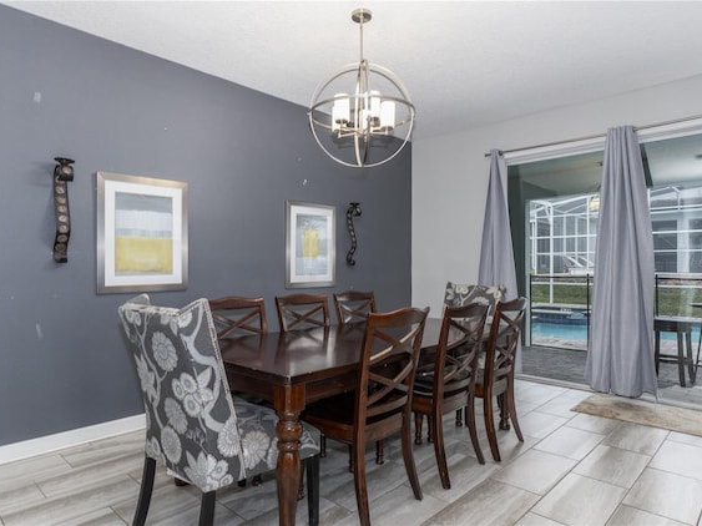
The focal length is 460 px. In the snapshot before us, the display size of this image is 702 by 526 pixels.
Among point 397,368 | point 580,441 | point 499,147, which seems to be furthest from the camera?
point 499,147

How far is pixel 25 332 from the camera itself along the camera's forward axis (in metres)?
2.73

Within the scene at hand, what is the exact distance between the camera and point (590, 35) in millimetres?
3069

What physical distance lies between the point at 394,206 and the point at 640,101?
2.56 m

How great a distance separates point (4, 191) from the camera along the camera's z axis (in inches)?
104

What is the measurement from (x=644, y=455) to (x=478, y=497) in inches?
50.6

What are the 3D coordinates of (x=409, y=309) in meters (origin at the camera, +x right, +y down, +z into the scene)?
(0.26, 0.21, 2.02)

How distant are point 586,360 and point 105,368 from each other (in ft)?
13.4

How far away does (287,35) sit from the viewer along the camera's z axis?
3.03m

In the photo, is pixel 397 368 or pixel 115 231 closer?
pixel 397 368

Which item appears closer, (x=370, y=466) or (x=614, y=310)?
(x=370, y=466)

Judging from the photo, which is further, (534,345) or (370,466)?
(534,345)

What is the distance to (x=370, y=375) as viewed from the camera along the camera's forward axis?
201 centimetres

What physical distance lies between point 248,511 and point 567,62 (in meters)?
3.67

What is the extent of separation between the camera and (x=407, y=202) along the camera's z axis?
18.4 feet

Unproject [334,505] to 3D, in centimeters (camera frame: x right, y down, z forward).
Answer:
(-8, 117, 221)

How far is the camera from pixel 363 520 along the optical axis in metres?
1.96

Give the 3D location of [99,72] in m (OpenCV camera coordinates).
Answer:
(-1.69, -1.28, 3.04)

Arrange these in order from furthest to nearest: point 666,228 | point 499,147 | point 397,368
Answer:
point 499,147 > point 666,228 > point 397,368

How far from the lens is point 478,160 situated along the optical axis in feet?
16.8

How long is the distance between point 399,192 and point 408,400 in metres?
3.62

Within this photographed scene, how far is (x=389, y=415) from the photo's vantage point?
7.22 feet

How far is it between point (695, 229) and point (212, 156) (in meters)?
3.99
